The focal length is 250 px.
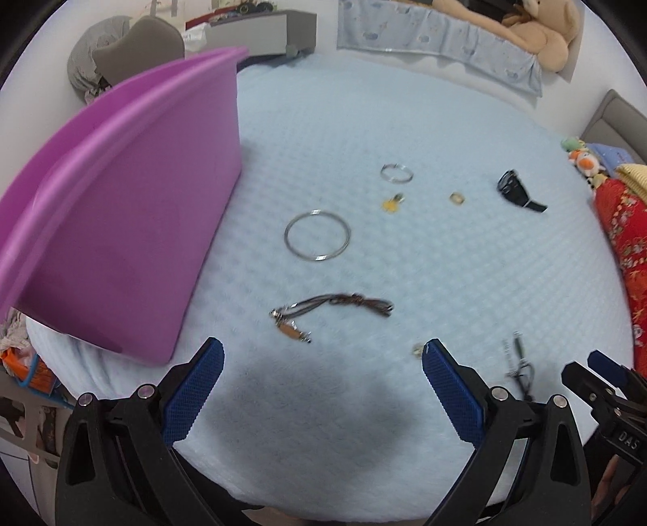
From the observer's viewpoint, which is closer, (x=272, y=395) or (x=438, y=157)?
(x=272, y=395)

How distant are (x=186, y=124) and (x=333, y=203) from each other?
0.651ft

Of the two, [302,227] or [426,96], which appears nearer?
[302,227]

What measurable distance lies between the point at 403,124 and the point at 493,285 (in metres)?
0.392

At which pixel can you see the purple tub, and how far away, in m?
(121,227), 0.106 m

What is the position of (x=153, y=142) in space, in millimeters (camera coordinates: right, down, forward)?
(-107, -80, 112)

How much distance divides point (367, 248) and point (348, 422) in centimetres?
17.6

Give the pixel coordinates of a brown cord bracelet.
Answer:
(358, 300)

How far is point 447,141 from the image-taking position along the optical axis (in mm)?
435

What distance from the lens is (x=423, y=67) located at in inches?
34.63

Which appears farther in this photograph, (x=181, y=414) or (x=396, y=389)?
(x=396, y=389)

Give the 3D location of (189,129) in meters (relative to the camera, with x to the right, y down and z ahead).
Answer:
(-0.107, -0.112, 0.152)

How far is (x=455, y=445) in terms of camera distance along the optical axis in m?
0.158

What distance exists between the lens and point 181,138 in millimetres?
146

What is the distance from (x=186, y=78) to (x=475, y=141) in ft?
1.988

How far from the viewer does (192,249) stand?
0.694ft

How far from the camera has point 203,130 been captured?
178 millimetres

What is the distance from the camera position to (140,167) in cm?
10.9

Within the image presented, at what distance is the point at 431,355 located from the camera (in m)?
0.102

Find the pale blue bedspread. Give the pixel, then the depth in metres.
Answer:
(465, 283), 0.248 metres
